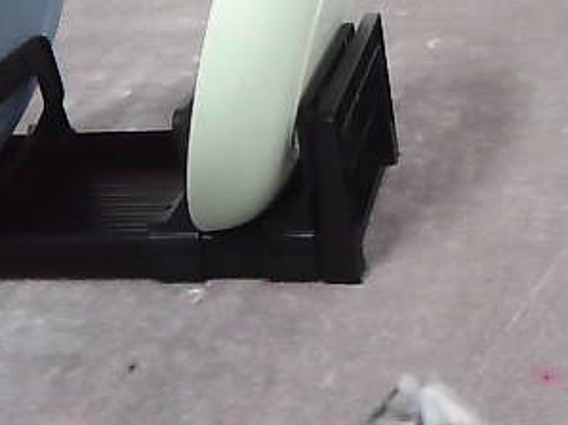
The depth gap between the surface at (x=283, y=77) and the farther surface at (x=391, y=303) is 49mm.
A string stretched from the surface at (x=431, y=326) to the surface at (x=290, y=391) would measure 60mm.
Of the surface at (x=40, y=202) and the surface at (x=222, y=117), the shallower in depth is the surface at (x=222, y=117).
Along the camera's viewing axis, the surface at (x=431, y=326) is 330mm out.
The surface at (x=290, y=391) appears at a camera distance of 315mm.
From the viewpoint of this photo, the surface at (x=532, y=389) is 290mm away.
